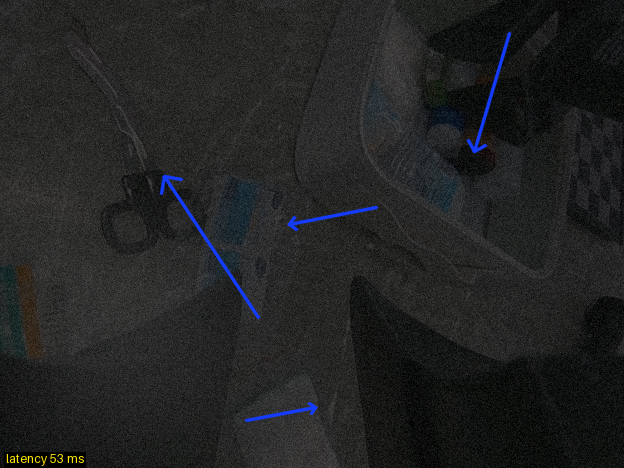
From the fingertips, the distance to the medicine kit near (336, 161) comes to 127 millimetres.
